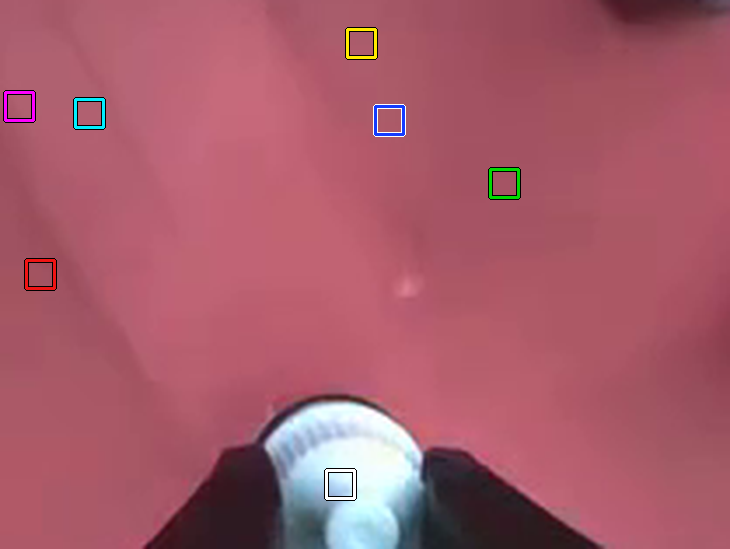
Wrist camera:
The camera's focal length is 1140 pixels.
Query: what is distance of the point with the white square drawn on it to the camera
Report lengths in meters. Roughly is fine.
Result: About 0.10 m
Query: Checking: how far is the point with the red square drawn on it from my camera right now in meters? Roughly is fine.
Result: About 0.15 m
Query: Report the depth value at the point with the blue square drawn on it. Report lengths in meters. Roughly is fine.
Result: About 0.15 m
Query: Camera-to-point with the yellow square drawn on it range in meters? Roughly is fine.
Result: About 0.15 m
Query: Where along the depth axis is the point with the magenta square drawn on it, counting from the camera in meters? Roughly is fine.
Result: About 0.14 m
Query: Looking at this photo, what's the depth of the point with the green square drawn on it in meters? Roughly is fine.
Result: About 0.15 m
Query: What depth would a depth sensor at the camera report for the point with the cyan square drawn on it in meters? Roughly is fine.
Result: About 0.14 m
